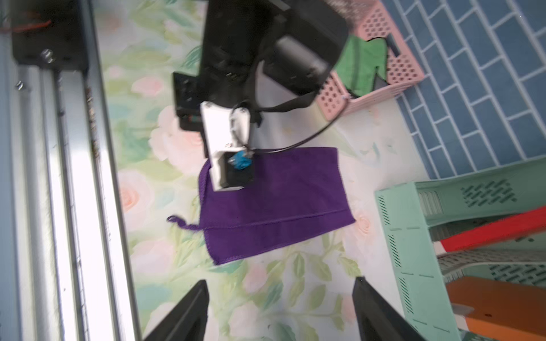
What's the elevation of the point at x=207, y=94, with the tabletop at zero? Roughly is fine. Roughly 5 in.
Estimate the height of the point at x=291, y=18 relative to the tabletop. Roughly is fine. Roughly 9 in.
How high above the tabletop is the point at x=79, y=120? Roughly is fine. Roughly 0 in.
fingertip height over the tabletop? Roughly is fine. Roughly 8 in.
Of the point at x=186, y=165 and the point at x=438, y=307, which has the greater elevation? The point at x=438, y=307.
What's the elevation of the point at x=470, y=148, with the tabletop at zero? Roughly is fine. Roughly 4 in.
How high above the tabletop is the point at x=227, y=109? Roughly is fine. Roughly 5 in.
